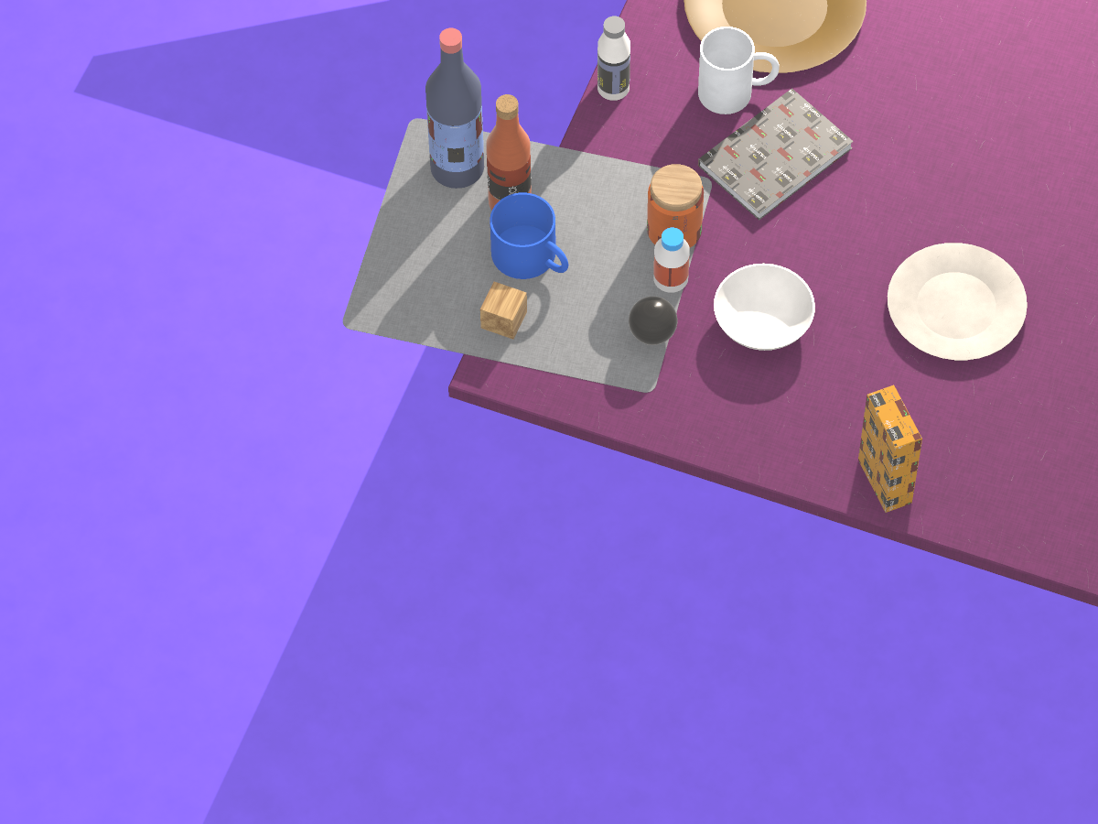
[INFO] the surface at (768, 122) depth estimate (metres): 5.03
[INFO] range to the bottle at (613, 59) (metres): 4.99
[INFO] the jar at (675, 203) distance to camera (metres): 4.85
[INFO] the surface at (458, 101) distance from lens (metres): 4.83
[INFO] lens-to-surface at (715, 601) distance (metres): 5.65
